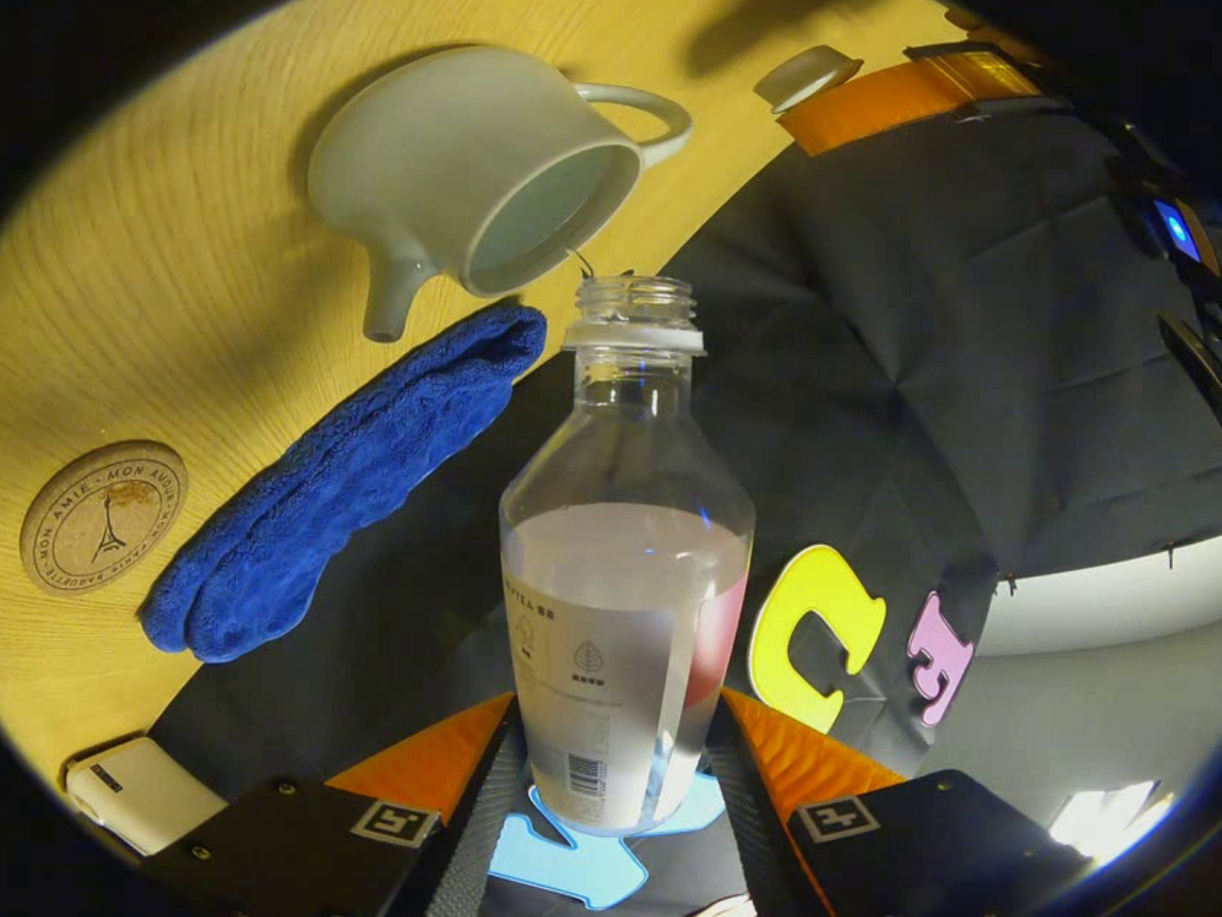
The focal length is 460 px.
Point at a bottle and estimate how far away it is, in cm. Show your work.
Location: (626, 506)
Edges: (502, 561), (751, 548)
Apparent size = √((751 - 502)² + (561 - 548)²) = 249 px
Physical size ≈ 4.9 cm
Distance from the camera = focal length × physical size / apparent size = 460 × 4.9 / 249 = 9.1 cm
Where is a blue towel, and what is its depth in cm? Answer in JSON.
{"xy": [233, 588], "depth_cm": 21.7}
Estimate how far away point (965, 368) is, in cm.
57.8
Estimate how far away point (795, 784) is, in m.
0.07
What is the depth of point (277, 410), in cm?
19.1
